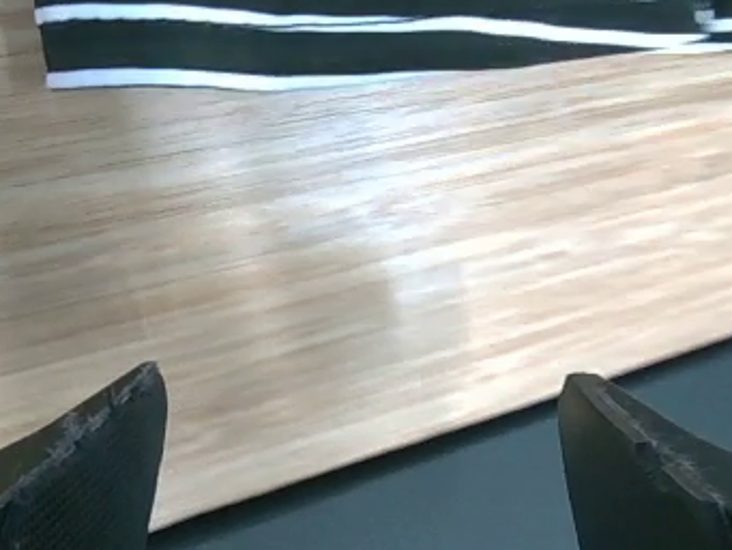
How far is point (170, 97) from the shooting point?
0.152 metres

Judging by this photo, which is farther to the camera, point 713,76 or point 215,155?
point 713,76

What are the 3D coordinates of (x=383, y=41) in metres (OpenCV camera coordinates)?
(0.003, -0.045, 0.164)

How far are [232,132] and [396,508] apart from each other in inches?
3.52

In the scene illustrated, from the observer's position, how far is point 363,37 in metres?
0.162

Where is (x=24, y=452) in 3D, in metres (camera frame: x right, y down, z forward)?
(-0.043, 0.023, 0.107)

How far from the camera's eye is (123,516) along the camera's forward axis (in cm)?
12.6

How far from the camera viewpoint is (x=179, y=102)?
0.502ft

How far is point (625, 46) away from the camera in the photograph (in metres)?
0.185

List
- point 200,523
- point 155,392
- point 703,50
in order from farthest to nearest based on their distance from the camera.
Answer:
point 703,50
point 200,523
point 155,392

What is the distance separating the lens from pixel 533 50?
6.95 inches

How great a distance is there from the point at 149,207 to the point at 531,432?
10.3 centimetres

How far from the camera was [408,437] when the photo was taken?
187 millimetres

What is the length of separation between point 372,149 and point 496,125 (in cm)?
2.9

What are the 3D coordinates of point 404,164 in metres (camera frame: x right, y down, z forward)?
(0.008, -0.022, 0.173)

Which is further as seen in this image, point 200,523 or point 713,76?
point 713,76

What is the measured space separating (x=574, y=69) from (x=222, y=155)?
80 millimetres

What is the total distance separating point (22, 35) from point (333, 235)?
6.6 cm

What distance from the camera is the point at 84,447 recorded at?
110 millimetres

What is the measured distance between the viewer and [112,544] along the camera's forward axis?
12.0 centimetres

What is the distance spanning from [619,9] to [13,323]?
0.139 metres

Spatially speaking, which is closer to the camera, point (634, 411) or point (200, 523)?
point (634, 411)

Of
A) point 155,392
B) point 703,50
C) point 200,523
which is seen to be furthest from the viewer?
point 703,50
